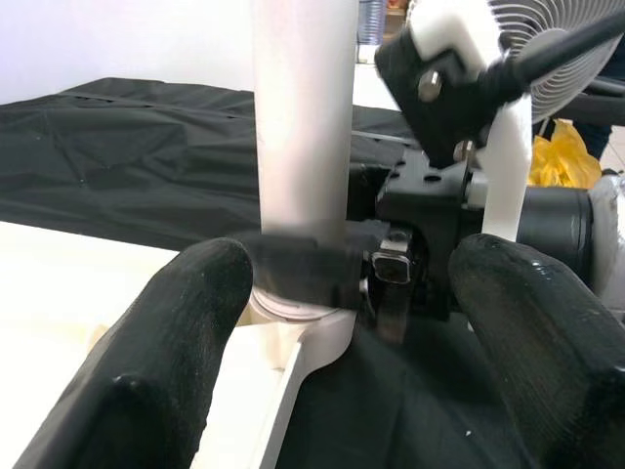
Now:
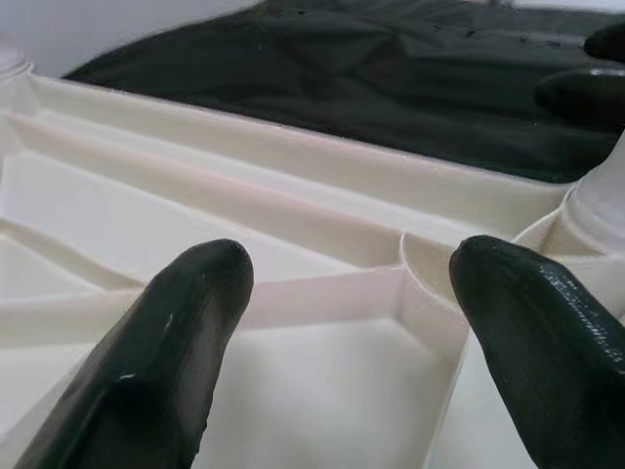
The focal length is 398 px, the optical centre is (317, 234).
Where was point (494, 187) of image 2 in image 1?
hidden
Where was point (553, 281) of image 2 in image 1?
on the gripper
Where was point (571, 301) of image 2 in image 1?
on the gripper
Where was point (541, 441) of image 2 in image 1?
on the gripper
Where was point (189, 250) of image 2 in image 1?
on the gripper
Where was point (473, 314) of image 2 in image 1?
on the gripper
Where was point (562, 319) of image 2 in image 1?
on the gripper
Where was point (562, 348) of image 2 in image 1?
on the gripper
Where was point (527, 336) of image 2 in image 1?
on the gripper
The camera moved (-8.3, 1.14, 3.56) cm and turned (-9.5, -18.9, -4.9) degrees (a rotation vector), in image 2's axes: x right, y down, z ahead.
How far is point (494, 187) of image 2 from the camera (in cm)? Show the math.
Same point in image 1: hidden, so can't triangulate
Depth ≈ 16.0 cm
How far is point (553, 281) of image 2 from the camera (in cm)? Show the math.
Same point in image 1: it moves with the camera, so can't triangulate
Depth ≈ 6.8 cm
